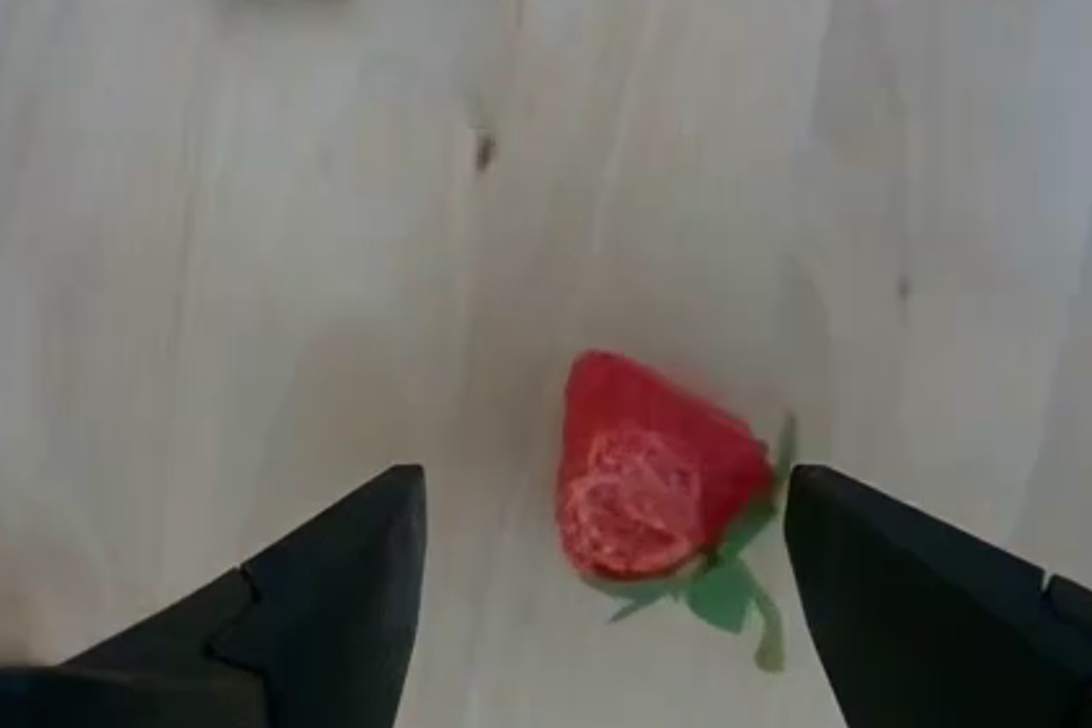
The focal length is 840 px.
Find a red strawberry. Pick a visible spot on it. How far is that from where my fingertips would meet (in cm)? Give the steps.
Where the fingertips would meet: pixel (586, 500), depth ≈ 11.0 cm
Red strawberry: pixel (664, 465), depth ≈ 11.1 cm
Ahead = object depth − fingertip depth = 11.1 − 11.0 = 0.1 cm
Right of the fingertips ≈ 1.1 cm
Down from the fingertips ≈ -0.4 cm
Distance = √(ahead² + right² + down²) = √(0.1² + 1.1² + (-0.4)²) = 1.2 cm
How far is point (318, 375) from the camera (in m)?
0.131
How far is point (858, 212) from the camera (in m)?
0.129
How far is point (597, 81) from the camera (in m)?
0.126
